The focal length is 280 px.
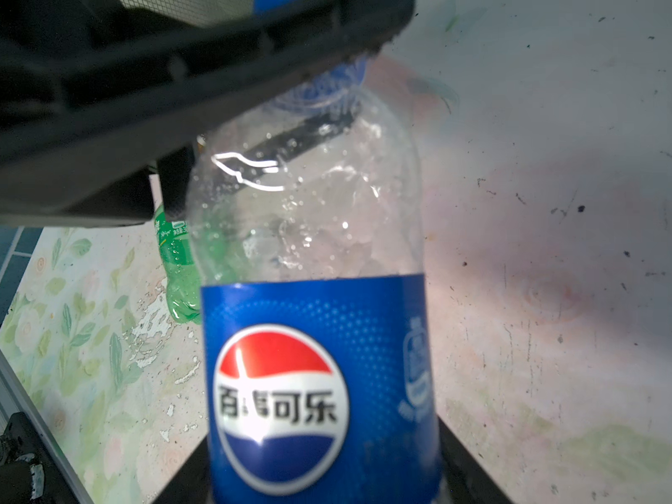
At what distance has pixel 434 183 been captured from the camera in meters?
0.247

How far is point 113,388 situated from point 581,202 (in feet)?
1.649

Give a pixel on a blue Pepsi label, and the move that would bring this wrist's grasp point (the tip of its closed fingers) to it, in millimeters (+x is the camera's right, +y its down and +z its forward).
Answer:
(319,349), offset (2, -39, -44)

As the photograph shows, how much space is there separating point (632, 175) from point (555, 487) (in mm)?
200

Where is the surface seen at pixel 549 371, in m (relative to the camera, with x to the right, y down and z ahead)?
(0.143, 0.075, 0.195)

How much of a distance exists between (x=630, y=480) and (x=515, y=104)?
249mm

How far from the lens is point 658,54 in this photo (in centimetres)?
21.3

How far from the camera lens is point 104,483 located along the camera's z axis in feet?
1.018

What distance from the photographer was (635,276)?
0.626 ft

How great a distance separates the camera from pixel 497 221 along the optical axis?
22.5 centimetres

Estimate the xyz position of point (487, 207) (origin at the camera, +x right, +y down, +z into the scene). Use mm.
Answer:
(118, -32, 230)

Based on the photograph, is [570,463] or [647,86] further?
[647,86]

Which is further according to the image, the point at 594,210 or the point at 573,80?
the point at 573,80

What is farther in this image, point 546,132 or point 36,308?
point 36,308

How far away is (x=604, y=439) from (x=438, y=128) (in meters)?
0.237

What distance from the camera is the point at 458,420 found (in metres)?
0.206

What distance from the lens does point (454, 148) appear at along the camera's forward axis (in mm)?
248

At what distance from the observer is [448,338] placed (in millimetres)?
219
